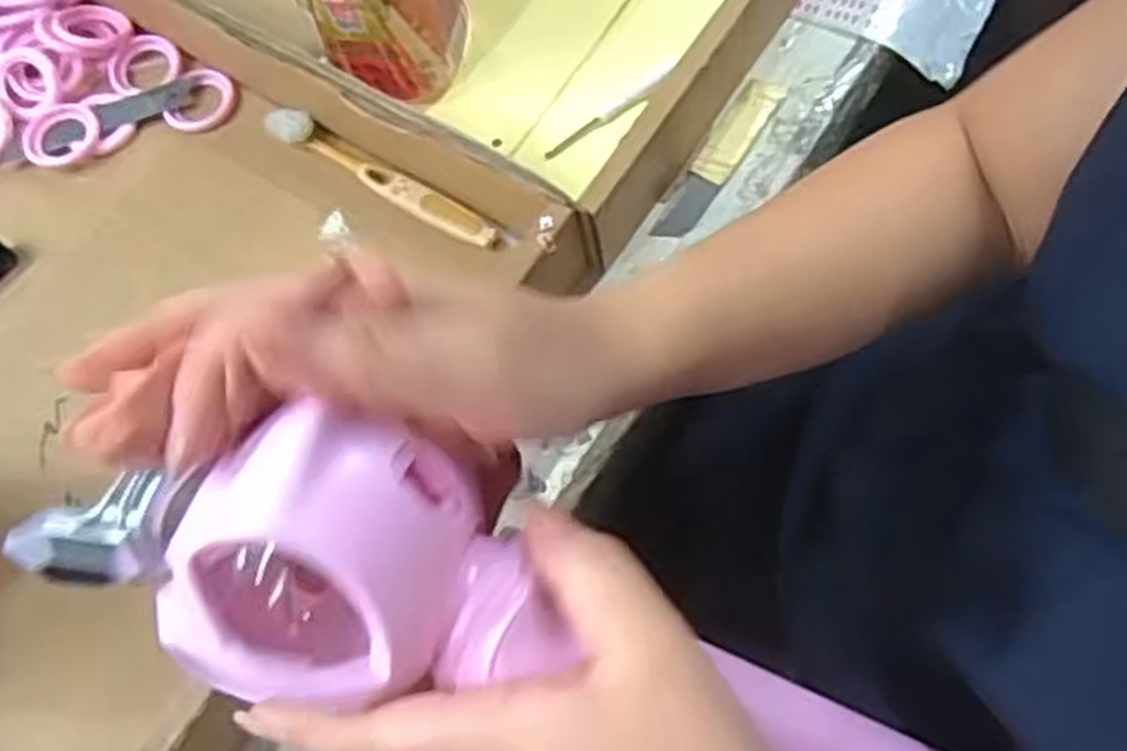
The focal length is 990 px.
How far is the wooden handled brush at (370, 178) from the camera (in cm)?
48.4
